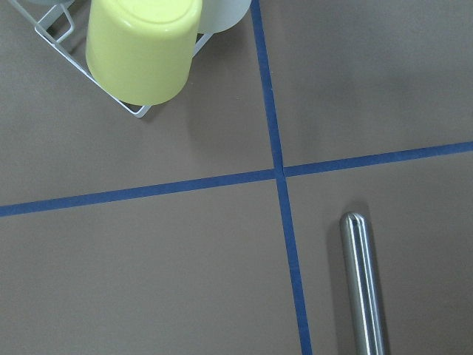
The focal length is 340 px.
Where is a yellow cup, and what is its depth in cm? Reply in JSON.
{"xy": [140, 40], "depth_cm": 19.1}
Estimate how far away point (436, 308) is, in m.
0.33
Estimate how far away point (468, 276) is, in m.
0.34
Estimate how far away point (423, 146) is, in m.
0.34
